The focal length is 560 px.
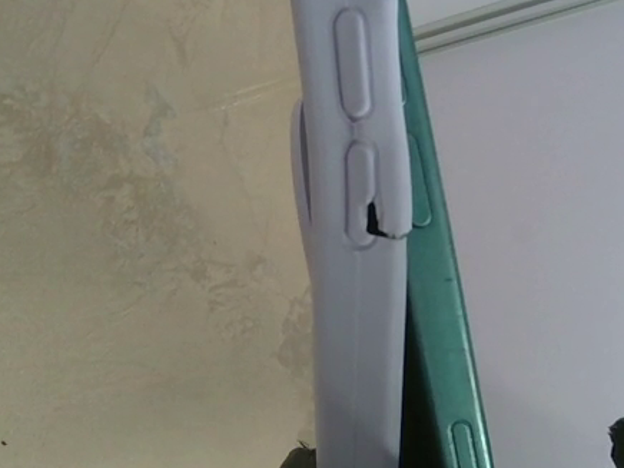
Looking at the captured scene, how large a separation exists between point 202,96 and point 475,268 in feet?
1.426

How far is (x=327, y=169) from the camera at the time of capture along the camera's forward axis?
0.219ft

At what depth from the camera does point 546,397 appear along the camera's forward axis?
67.4cm

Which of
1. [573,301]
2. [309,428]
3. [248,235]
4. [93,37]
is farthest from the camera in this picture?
[573,301]

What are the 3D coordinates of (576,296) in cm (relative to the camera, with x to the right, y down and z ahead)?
(32.9, 7.8, 67.2)

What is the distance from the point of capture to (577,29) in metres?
0.708

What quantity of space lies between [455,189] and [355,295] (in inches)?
28.14

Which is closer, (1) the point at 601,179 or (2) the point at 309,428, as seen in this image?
(2) the point at 309,428

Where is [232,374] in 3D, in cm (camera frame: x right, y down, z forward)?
(-6.1, 10.8, 42.8)

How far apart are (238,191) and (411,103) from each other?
41.3 centimetres

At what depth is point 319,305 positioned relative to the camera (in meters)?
0.070

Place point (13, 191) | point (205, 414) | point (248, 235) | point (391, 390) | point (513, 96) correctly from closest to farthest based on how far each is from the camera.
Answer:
point (391, 390)
point (13, 191)
point (205, 414)
point (248, 235)
point (513, 96)

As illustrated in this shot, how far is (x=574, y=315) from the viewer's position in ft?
2.200

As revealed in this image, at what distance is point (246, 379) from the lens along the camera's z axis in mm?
444

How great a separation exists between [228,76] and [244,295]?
0.192 m

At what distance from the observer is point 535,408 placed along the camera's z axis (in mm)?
678

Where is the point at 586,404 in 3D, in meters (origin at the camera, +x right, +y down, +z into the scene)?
(0.338, 0.209, 0.653)

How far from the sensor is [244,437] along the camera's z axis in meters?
0.426

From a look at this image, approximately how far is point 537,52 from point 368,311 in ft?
2.490

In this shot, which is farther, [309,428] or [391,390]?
[309,428]

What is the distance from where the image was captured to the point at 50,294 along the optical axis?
0.301 metres

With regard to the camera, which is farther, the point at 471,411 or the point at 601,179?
the point at 601,179

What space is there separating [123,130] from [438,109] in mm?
511
